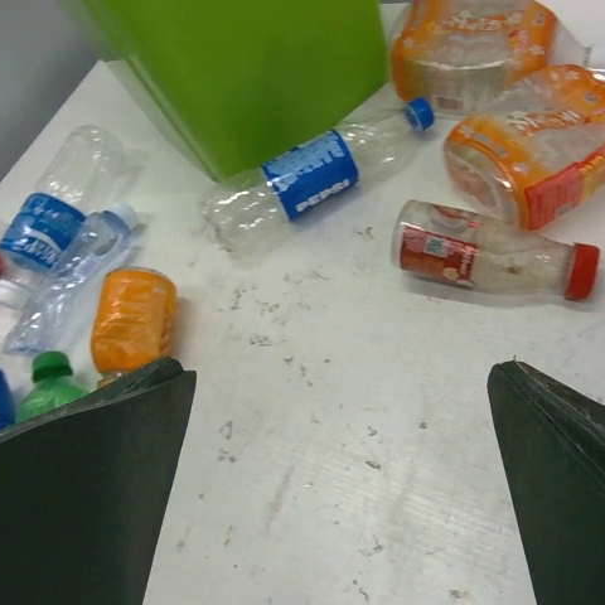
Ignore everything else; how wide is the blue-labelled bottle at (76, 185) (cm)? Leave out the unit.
6
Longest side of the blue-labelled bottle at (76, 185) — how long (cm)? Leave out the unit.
21
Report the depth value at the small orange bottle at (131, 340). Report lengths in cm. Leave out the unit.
44
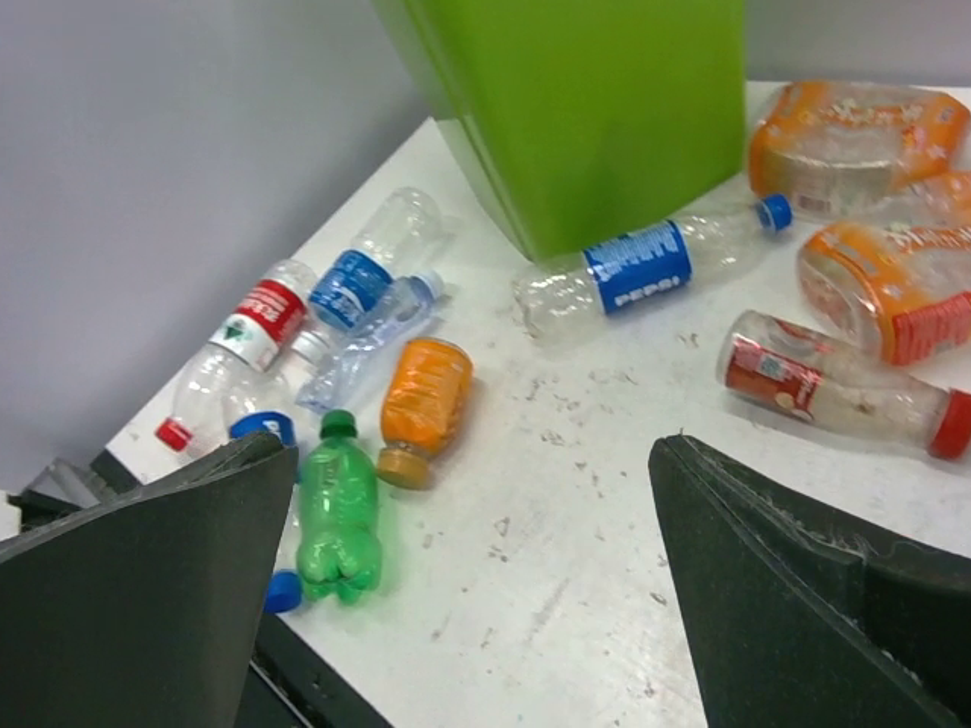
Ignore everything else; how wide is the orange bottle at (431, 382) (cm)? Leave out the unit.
6
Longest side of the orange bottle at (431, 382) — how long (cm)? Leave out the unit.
12
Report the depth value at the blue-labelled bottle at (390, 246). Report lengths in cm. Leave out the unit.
68
